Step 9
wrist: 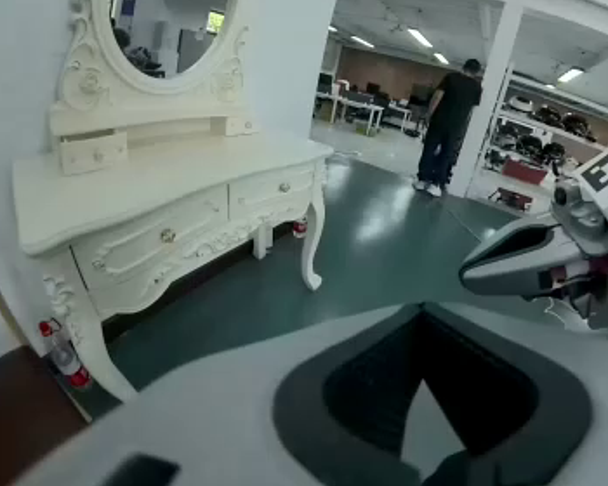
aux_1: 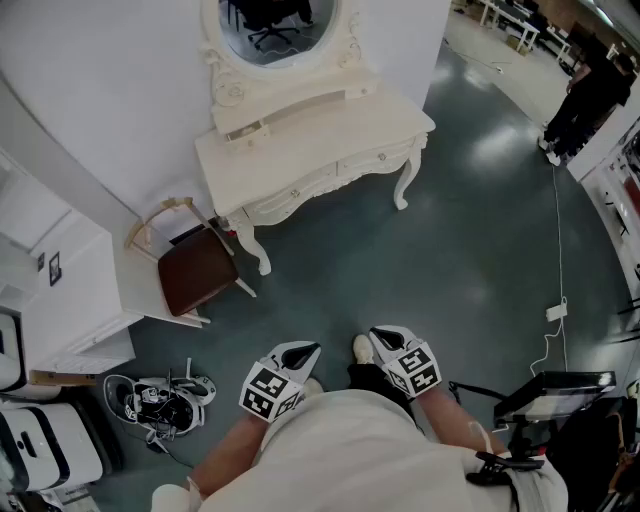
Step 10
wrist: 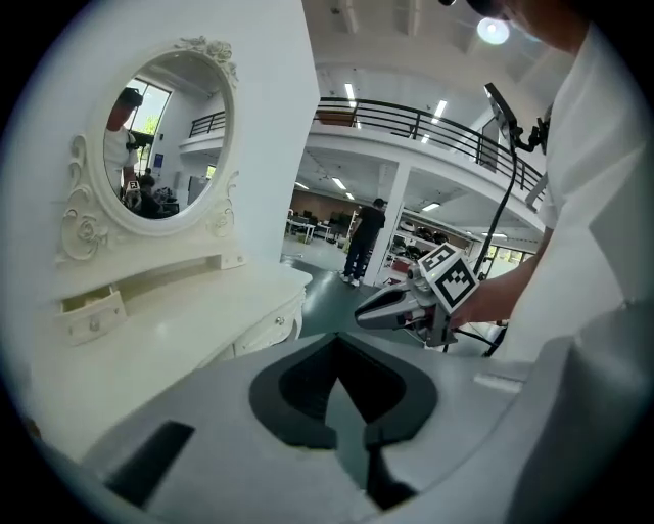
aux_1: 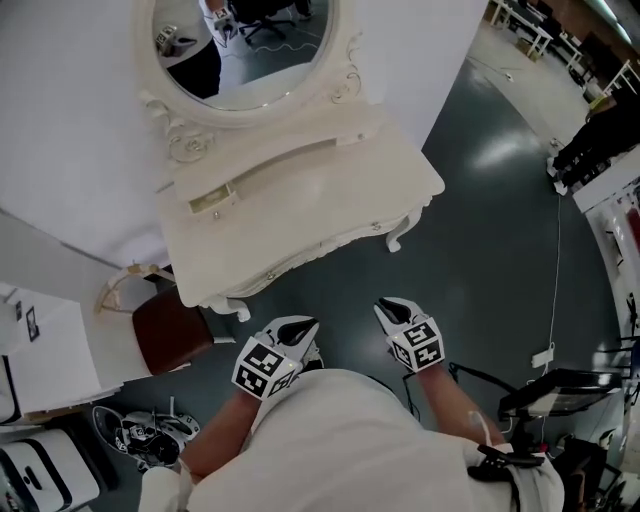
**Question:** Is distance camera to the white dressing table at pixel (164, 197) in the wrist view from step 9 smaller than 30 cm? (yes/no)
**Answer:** no

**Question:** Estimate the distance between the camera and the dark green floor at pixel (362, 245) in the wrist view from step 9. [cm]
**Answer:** 177 cm

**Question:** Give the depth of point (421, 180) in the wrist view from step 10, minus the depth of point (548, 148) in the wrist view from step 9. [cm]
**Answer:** 113 cm

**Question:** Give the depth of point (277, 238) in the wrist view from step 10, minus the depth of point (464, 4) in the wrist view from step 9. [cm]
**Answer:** -97 cm

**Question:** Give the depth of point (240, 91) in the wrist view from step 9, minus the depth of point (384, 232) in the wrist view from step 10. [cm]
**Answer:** -171 cm

